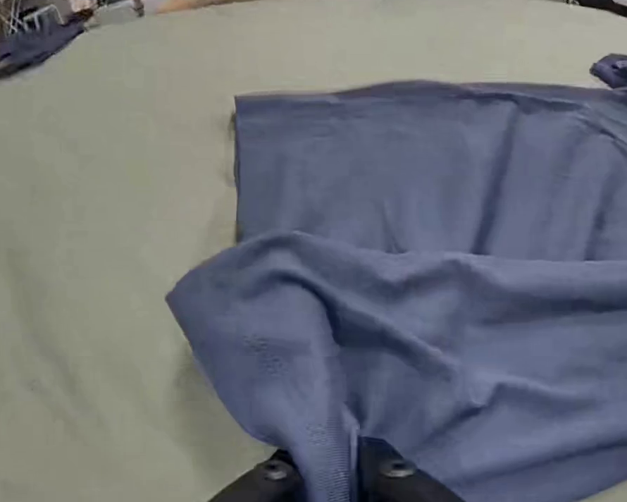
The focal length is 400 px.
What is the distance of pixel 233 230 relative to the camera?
0.258 m

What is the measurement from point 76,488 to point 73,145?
344 mm

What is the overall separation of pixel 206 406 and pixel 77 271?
0.457ft

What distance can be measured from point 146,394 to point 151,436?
2.3 centimetres

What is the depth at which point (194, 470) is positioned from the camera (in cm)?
15.6

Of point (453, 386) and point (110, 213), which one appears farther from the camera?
point (110, 213)

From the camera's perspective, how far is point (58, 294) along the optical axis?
22.9 centimetres

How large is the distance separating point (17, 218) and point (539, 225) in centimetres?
40.9

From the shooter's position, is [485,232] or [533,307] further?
[485,232]

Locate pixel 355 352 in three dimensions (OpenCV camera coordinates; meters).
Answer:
(0.017, 0.041, 0.157)

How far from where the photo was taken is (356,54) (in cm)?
48.0

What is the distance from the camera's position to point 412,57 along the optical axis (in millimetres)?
470

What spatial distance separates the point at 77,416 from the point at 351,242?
18.0cm

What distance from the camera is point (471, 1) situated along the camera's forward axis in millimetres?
763

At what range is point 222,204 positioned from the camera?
27.8 centimetres

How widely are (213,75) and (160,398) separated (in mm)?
405

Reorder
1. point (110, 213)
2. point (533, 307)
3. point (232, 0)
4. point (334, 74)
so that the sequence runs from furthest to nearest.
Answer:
point (232, 0), point (334, 74), point (110, 213), point (533, 307)

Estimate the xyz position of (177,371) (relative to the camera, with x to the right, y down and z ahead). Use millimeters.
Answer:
(-69, 60, 190)

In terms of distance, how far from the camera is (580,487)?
109 millimetres

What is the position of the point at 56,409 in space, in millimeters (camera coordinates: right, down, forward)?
(-138, 83, 175)

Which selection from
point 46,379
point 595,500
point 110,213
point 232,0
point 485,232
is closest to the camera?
point 595,500

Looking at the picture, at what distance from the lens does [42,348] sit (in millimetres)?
201

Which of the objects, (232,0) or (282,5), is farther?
(232,0)
